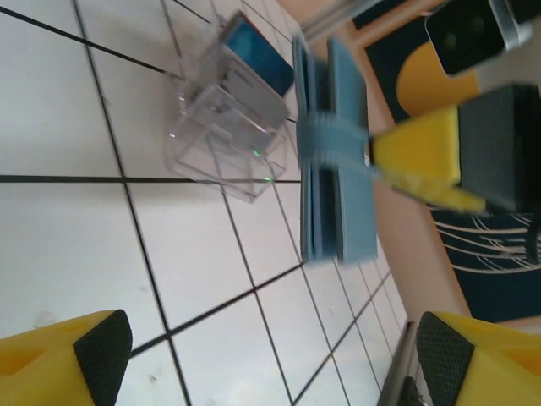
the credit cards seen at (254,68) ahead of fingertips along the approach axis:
23.9 centimeters
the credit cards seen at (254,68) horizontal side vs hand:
left
